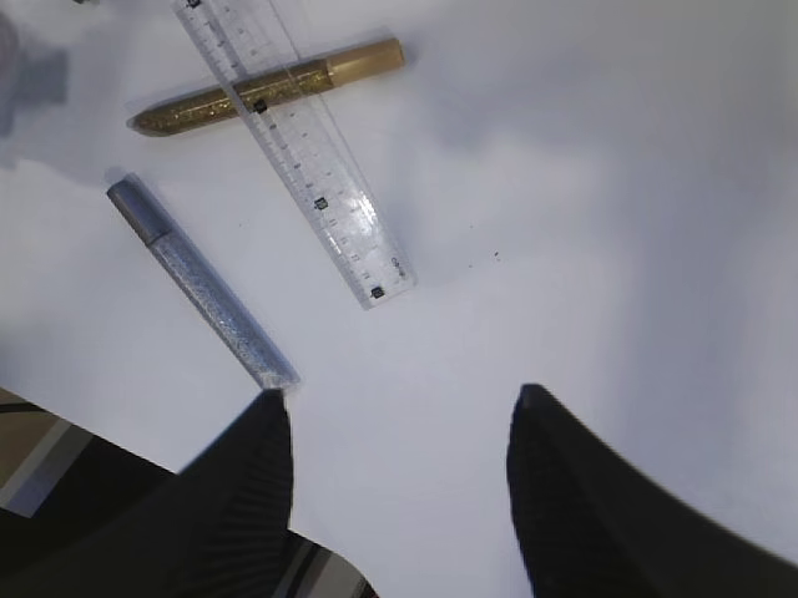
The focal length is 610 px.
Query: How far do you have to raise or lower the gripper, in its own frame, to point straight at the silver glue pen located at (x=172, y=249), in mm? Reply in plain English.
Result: In gripper coordinates, the vertical correction needed to align with the silver glue pen located at (x=172, y=249) is 38 millimetres down.
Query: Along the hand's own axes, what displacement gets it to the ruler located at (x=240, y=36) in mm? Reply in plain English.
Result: Should be 65 millimetres left, 57 millimetres up and 196 millimetres forward.
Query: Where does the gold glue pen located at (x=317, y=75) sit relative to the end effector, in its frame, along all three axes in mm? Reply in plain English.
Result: You'd move 31 millimetres left, 42 millimetres up and 181 millimetres forward.
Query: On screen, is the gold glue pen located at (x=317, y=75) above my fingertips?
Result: Yes.
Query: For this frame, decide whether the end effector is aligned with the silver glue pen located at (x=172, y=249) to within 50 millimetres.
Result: no
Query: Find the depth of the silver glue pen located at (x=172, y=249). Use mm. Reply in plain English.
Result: The camera is 296 millimetres from the silver glue pen located at (x=172, y=249).
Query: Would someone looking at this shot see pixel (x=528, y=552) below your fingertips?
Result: Yes.
